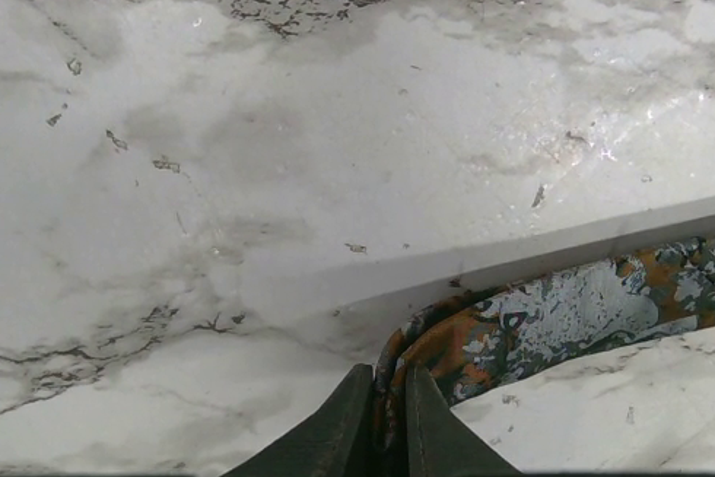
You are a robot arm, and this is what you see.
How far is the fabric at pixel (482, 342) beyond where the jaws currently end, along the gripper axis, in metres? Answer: 0.013
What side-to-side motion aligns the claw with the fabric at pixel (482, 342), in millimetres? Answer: right by 25
